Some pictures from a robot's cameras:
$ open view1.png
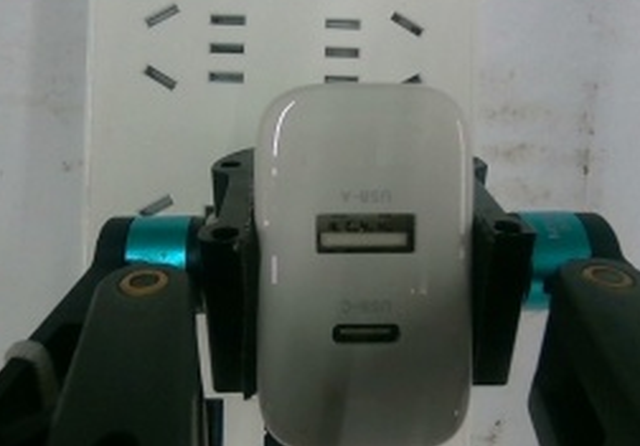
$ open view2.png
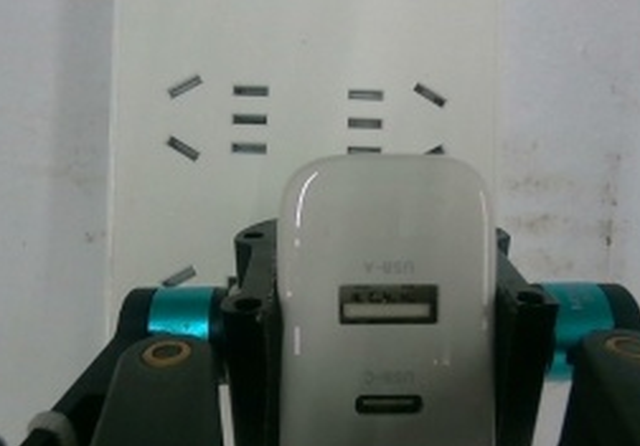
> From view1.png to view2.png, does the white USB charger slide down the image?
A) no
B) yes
B)
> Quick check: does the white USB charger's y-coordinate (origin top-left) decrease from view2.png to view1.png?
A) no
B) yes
B)
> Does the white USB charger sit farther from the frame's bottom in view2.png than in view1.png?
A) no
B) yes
A)
